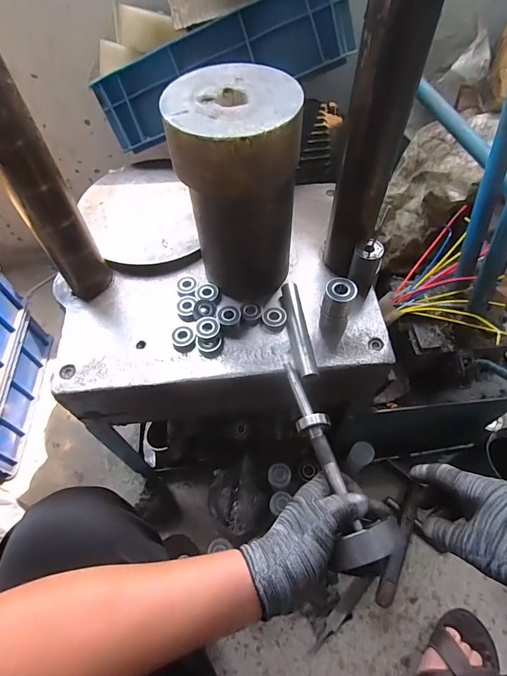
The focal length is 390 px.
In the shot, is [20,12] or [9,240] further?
[9,240]

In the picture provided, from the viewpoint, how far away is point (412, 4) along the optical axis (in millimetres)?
328

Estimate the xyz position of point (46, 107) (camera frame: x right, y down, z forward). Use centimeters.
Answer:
(-49.7, -55.3, 93.3)

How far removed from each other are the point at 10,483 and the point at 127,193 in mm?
684

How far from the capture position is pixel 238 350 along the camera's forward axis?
0.53 m

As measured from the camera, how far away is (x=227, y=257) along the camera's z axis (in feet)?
1.70

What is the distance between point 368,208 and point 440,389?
0.37 m

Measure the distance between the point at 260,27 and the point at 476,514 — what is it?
2.322 ft

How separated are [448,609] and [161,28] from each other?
118.4 cm

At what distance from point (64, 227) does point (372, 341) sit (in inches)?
16.99

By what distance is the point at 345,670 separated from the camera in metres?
0.69

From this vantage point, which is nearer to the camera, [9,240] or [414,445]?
[414,445]

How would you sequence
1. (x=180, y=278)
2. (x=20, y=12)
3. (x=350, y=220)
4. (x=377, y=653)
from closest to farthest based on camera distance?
1. (x=350, y=220)
2. (x=180, y=278)
3. (x=377, y=653)
4. (x=20, y=12)

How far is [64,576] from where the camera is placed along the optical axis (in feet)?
1.04

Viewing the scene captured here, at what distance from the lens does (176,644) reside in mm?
310

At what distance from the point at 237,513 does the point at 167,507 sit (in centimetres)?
15.1

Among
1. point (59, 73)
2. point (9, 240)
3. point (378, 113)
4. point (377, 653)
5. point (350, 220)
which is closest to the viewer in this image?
point (378, 113)

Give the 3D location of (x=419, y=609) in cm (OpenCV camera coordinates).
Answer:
(31.3, 51.1, 73.1)

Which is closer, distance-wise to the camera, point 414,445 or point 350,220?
point 350,220

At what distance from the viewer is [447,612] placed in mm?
704

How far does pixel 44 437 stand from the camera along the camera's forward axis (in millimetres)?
935

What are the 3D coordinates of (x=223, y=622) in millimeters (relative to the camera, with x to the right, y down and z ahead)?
(-25, 240, 327)

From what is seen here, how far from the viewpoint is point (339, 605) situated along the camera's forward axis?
2.395 feet
